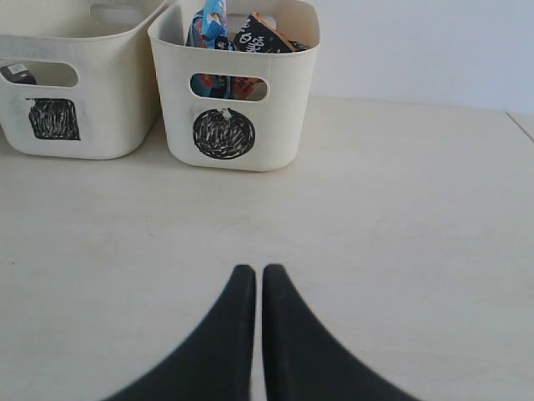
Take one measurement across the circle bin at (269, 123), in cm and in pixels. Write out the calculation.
Actual size ~ 15.6 cm
Opposite edges: (159, 85), (309, 85)
Size in pixels = 309 - 159 = 150 px
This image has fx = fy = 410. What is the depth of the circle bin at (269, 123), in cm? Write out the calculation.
Depth = focal length * actual size / size in pixels = 410 * 15.6 / 150 = 42.6 cm
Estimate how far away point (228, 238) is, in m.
0.386
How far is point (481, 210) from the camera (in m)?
0.444
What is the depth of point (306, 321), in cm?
8.5
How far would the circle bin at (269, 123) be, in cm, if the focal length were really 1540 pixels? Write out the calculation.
Depth = focal length * actual size / size in pixels = 1540 * 15.6 / 150 = 160.2 cm
